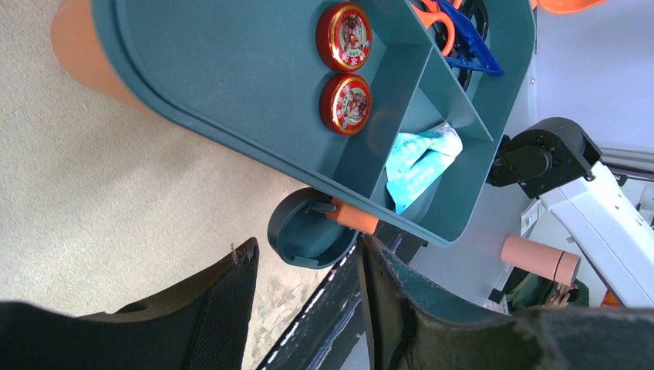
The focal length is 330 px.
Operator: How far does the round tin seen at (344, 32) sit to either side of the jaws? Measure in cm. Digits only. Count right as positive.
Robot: 1.3
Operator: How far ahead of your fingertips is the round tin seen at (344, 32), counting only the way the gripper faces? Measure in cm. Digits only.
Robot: 4.9
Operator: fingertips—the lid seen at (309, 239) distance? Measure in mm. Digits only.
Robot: 6
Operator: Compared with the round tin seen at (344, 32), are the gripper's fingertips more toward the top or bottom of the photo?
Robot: bottom
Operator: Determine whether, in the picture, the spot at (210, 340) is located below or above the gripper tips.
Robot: below
